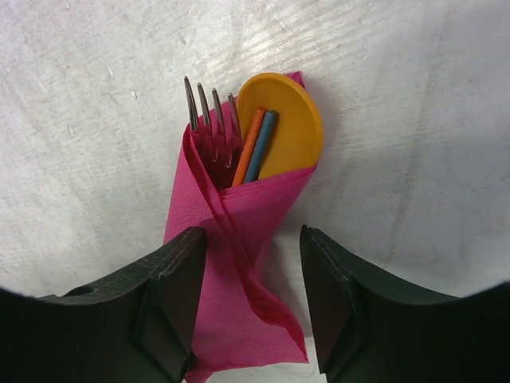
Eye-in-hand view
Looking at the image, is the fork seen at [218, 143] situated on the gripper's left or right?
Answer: left
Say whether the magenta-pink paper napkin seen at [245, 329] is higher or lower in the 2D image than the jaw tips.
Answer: lower
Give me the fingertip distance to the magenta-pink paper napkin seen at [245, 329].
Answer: 53 mm
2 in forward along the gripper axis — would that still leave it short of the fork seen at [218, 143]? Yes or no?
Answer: no
